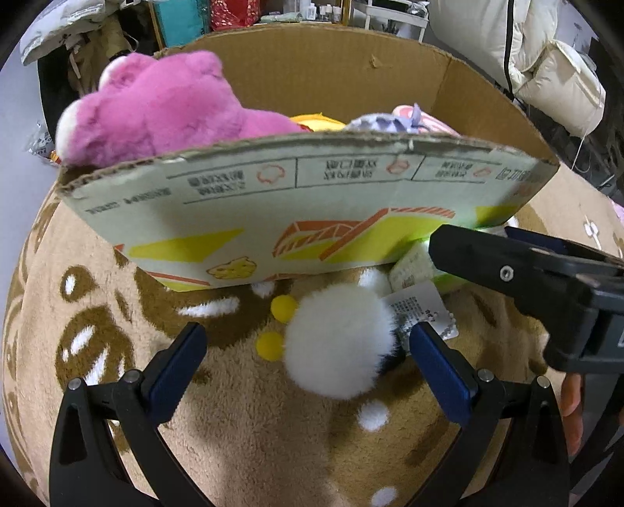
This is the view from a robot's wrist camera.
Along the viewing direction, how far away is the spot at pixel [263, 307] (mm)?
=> About 146 millimeters.
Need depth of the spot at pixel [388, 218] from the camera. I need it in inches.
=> About 3.9 inches.
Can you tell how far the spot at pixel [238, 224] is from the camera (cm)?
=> About 8.5 centimeters.
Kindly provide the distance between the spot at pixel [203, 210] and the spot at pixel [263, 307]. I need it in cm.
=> About 8.8 centimeters.
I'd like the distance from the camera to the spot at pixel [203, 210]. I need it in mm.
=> About 73 millimeters.
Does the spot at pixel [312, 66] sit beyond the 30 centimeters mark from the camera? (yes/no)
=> No.
